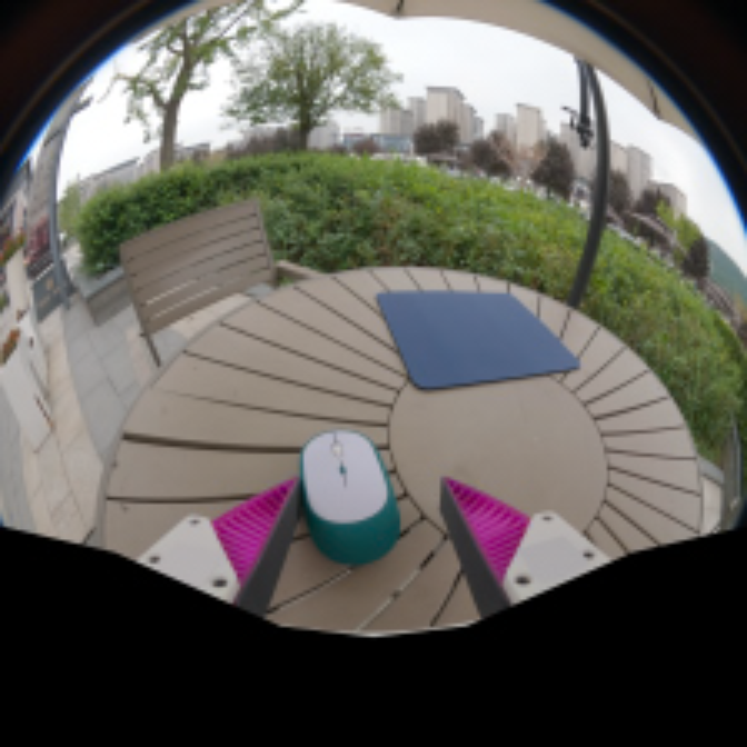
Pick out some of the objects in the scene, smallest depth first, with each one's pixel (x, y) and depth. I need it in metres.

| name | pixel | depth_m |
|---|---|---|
| blue mouse pad | [445, 338] | 0.352 |
| wooden slatted chair | [175, 271] | 0.629 |

